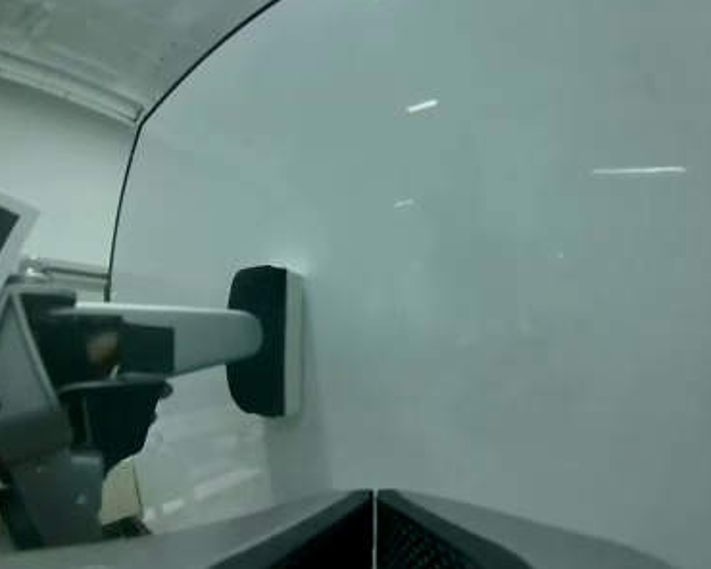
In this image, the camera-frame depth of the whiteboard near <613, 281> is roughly 12.4 cm.
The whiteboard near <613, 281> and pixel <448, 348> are 10.0 cm apart.
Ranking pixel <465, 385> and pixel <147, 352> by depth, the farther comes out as pixel <465, 385>.
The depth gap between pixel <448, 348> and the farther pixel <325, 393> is 3.6 cm.
